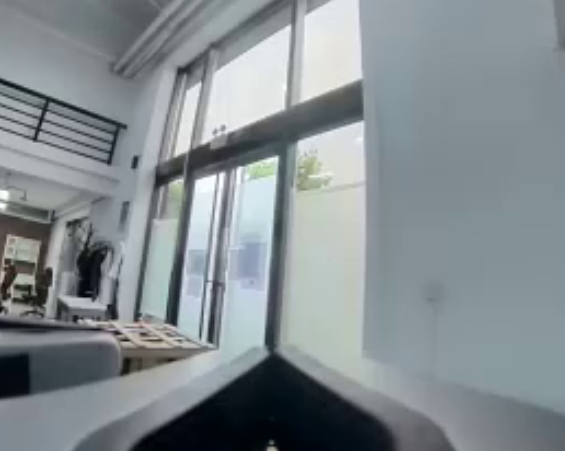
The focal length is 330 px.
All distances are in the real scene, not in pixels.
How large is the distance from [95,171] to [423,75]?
480.8 centimetres

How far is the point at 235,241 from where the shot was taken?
3.130 metres

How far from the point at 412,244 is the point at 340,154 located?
3.538 ft

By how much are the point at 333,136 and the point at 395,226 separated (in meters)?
1.116

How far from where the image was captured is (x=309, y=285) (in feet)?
8.154

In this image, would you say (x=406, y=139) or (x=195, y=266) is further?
(x=195, y=266)

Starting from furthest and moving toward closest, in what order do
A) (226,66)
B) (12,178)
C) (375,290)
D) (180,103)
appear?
(12,178) → (180,103) → (226,66) → (375,290)

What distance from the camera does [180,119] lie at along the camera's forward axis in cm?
449.0

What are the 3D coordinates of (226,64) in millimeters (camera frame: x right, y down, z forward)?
(-745, -2117, 4014)

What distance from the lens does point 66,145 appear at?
455.3 cm

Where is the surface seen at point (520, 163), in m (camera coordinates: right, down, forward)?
(1.106, -0.259, 1.334)

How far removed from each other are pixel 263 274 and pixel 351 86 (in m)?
1.682

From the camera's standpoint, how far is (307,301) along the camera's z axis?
2.469 metres

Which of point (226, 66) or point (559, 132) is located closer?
point (559, 132)

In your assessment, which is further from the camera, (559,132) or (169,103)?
(169,103)

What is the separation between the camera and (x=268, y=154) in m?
3.000

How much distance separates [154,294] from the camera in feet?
13.196

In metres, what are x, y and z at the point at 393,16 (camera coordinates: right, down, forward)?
(0.774, -1.414, 1.934)

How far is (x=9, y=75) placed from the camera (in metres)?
3.894

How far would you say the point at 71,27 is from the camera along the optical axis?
4.404 m

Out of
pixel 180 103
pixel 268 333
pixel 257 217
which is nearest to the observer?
pixel 268 333

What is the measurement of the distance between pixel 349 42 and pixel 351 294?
2.106 meters

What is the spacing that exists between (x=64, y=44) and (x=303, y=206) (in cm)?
512.5
